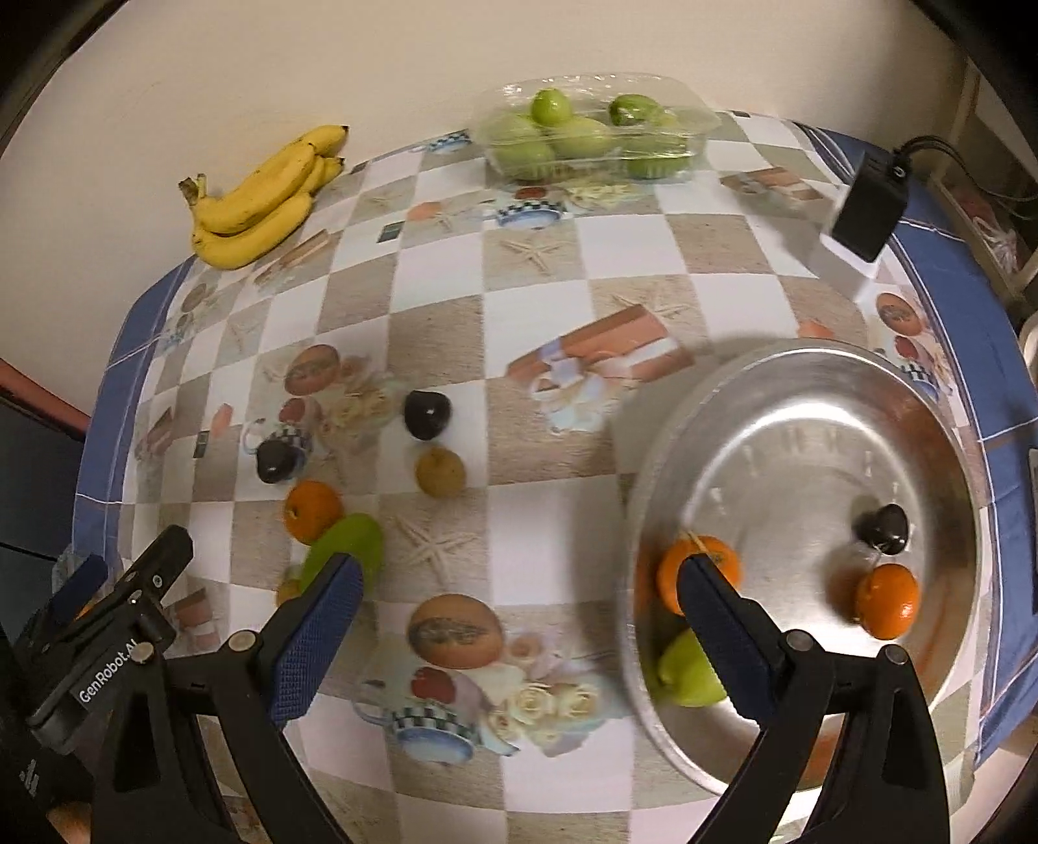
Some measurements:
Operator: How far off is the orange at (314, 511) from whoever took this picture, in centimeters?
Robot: about 19.3 centimeters
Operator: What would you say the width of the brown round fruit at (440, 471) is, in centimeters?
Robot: about 2.6 centimeters
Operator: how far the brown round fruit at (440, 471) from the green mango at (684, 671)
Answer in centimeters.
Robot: about 14.2 centimeters
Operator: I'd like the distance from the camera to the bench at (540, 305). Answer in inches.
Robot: about 9.1 inches
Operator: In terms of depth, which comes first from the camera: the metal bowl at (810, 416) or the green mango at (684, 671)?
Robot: the green mango
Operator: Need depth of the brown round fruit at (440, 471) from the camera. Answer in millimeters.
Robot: about 190 millimeters
